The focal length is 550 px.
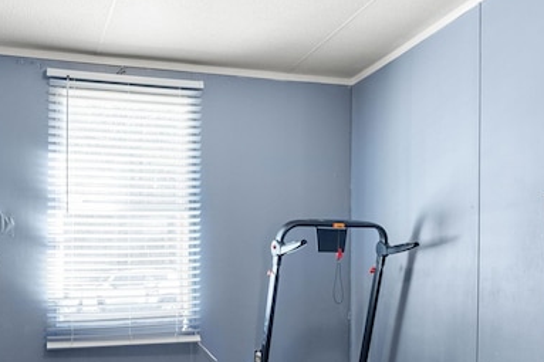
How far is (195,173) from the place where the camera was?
3.81 metres

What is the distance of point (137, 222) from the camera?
142 inches

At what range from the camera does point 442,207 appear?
3.18 m

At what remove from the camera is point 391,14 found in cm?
316

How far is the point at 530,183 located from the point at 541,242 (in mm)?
273

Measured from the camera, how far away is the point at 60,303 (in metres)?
3.39

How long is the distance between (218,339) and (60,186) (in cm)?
150

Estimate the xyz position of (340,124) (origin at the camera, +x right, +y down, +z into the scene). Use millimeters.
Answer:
(512, -425, 4221)

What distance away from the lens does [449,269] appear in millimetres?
3088

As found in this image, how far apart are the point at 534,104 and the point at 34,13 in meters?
2.60

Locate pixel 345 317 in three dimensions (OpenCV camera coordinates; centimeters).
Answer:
(55, 103, 408)

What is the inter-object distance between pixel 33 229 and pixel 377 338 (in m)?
2.40

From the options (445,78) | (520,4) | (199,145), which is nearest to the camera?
(520,4)

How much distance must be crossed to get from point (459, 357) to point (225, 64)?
2421mm

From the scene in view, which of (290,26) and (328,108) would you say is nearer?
(290,26)

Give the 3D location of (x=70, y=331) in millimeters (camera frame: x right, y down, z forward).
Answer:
(-1306, 974, 3408)

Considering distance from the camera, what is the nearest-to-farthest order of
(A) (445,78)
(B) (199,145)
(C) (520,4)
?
(C) (520,4) → (A) (445,78) → (B) (199,145)

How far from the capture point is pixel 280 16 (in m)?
3.15

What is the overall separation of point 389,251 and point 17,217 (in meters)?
2.33

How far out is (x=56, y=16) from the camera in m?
3.04

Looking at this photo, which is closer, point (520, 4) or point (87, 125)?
point (520, 4)

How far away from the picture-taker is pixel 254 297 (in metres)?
3.87
